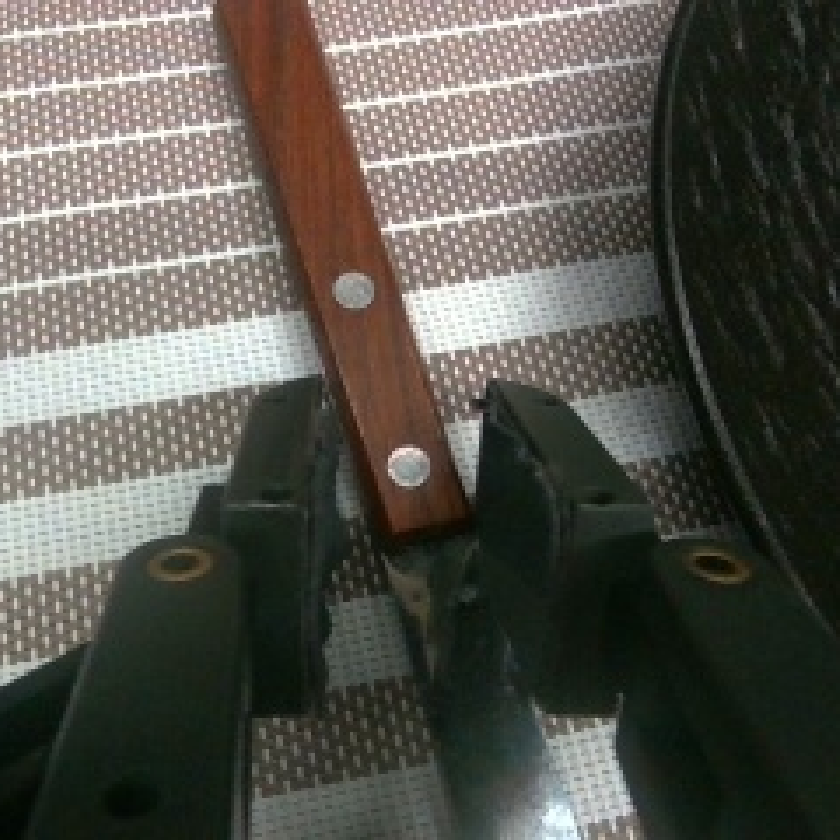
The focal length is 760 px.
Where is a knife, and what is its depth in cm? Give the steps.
Pixel: (362, 334)
Endpoints: (347, 434), (436, 405)
Apparent size = √((436 - 347)² + (434 - 405)²) = 94 px
Real size ≈ 1.3 cm
Depth = focal length · real size / apparent size = 760 · 1.3 / 94 = 10.5 cm
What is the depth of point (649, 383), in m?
0.117
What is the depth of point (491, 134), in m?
0.131
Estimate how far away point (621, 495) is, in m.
0.072
